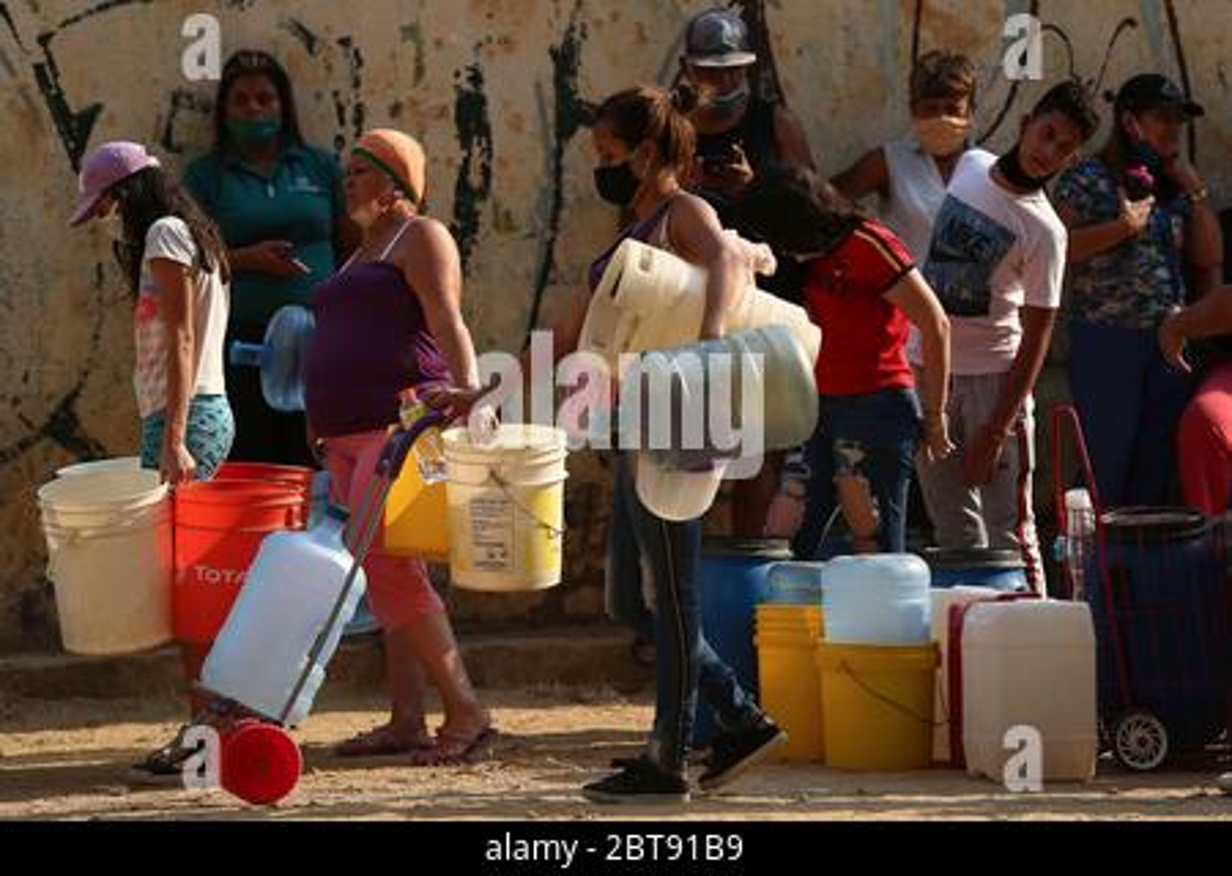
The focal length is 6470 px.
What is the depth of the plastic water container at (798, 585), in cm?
1882.4
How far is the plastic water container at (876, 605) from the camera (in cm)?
1824.9
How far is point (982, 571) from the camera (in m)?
19.09
